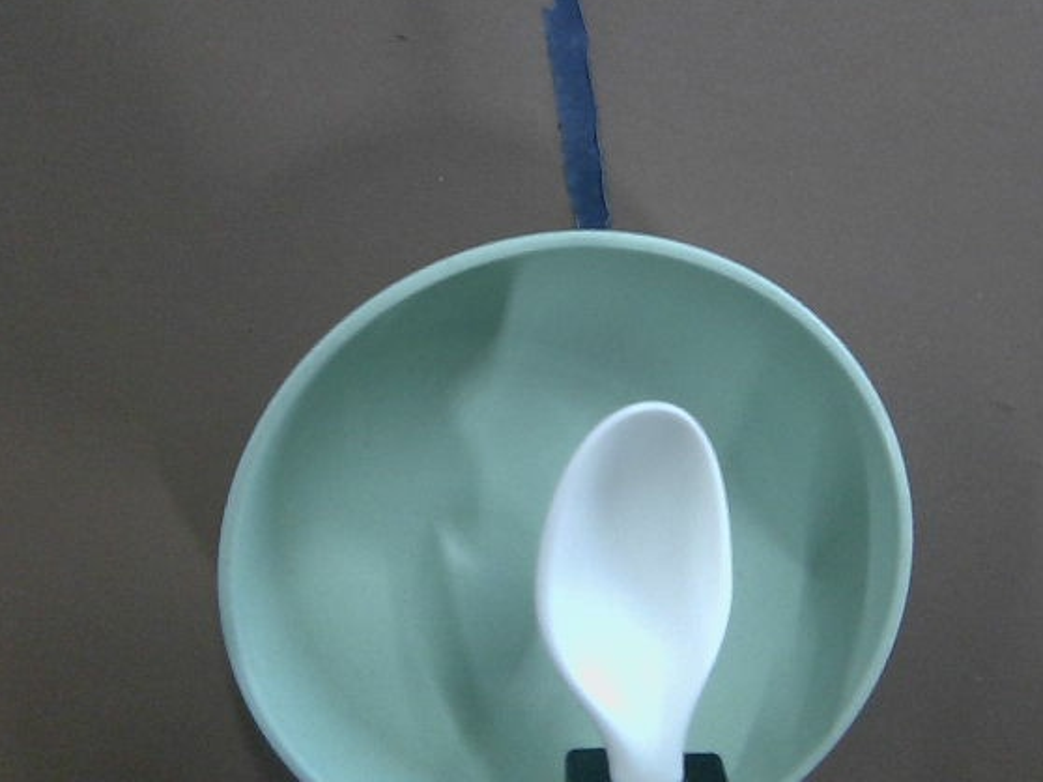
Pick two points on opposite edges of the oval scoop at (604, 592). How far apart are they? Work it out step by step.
True size ≈ 3.6 cm
Edge pixels: (535, 592), (731, 592)
Size in pixels = 731 - 535 = 196 px
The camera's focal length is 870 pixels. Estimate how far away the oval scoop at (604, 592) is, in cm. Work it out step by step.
Depth = focal length * true size / size in pixels = 870 * 3.6 / 196 = 16.0 cm
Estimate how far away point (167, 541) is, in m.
0.211
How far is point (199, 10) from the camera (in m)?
0.190
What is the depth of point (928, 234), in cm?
22.3
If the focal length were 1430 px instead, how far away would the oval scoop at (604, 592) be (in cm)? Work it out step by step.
Depth = focal length * true size / size in pixels = 1430 * 3.6 / 196 = 26.3 cm
